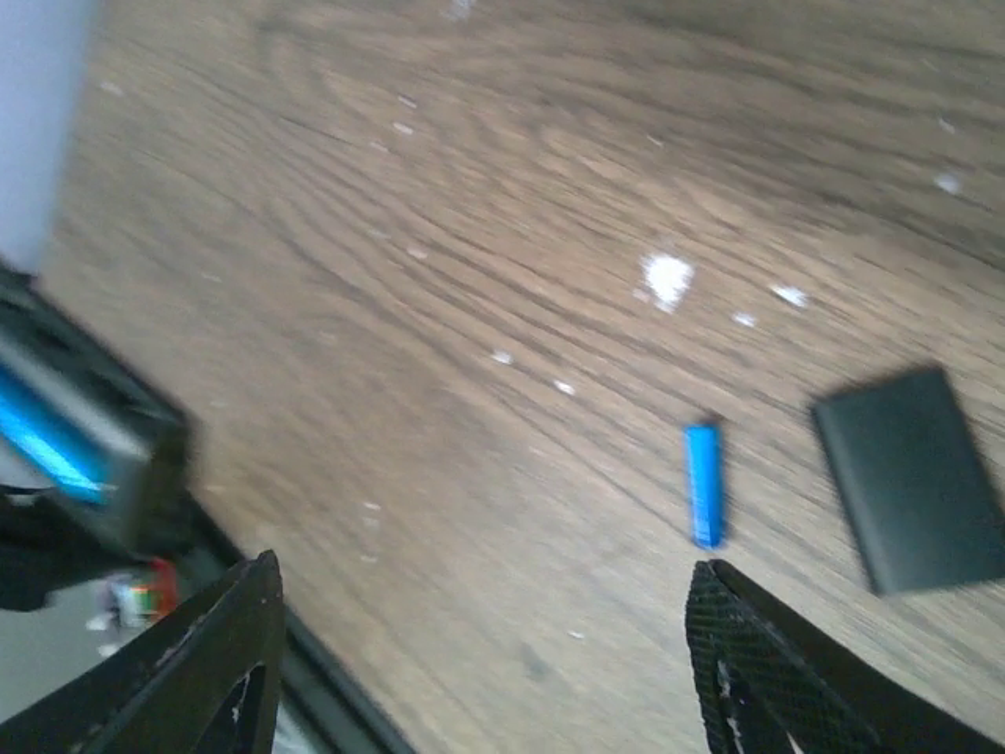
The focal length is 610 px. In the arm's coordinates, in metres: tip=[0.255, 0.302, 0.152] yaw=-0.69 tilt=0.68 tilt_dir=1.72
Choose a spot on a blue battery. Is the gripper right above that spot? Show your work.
Blue battery: pixel (699, 435)
Spot straight below the gripper: (713, 476)
Gap right in the image ≈ -0.005 m
Gap up in the image ≈ 0.014 m
Image right, in the arm's axes = (cos(yaw), sin(yaw)) = (cos(-0.69), sin(-0.69)) = (0.771, -0.637)
Image up, in the arm's axes = (-sin(yaw), cos(yaw)) = (0.637, 0.771)
Move = gap right × image right + gap up × image up = -0.005 × (0.771, -0.637) + 0.014 × (0.637, 0.771) = (0.005, 0.014) m
Goal = tip + move = (0.255, 0.302) + (0.005, 0.014) = (0.260, 0.316) m
Length of the move = √(0.005² + 0.014²) = 0.015 m
Lined up (within 0.02 m)? 0.015 < 0.02, so yes
